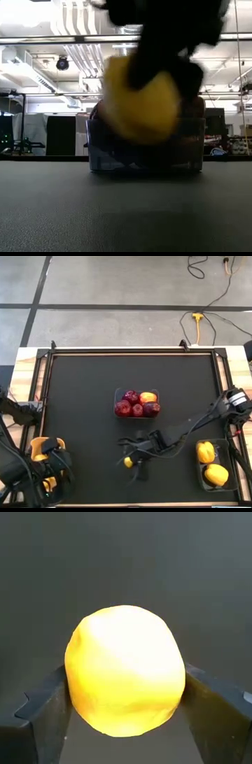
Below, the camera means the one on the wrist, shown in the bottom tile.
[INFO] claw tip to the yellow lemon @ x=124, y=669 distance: 0.03m.
